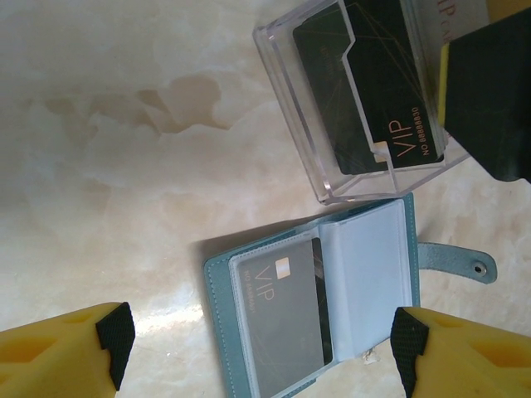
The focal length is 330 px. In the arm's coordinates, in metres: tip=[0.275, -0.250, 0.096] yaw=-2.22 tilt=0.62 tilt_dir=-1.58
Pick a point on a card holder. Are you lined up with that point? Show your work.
Card holder: at (217, 332)
Spot straight below the gripper: (181, 255)
Error right in the image ~ 0.014 m
Error up in the image ~ -0.040 m
Image right, in the arm's axes = (cos(yaw), sin(yaw)) = (cos(-2.22), sin(-2.22)) = (-0.605, -0.797)
Image up, in the arm's axes = (-sin(yaw), cos(yaw)) = (0.797, -0.605)
Move = error right * image right + error up * image up = 0.014 * (-0.605, -0.797) + (-0.040) * (0.797, -0.605) = (-0.040, 0.013) m
Goal = tip + move = (0.275, -0.250) + (-0.040, 0.013) = (0.235, -0.237) m
Length of the move = sqrt((-0.040)**2 + 0.013**2) = 0.042 m
Lined up (within 0.02 m)? 0.042 >= 0.02, so no
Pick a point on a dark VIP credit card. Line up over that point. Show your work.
Dark VIP credit card: at (286, 311)
Spot straight below the gripper: (181, 255)
Error right in the image ~ 0.056 m
Error up in the image ~ -0.038 m
Image right, in the arm's axes = (cos(yaw), sin(yaw)) = (cos(-2.22), sin(-2.22)) = (-0.605, -0.797)
Image up, in the arm's axes = (-sin(yaw), cos(yaw)) = (0.797, -0.605)
Move = error right * image right + error up * image up = 0.056 * (-0.605, -0.797) + (-0.038) * (0.797, -0.605) = (-0.064, -0.022) m
Goal = tip + move = (0.275, -0.250) + (-0.064, -0.022) = (0.211, -0.272) m
Length of the move = sqrt((-0.064)**2 + (-0.022)**2) = 0.068 m
Lined up before the move (within 0.02 m)? 0.068 >= 0.02, so no
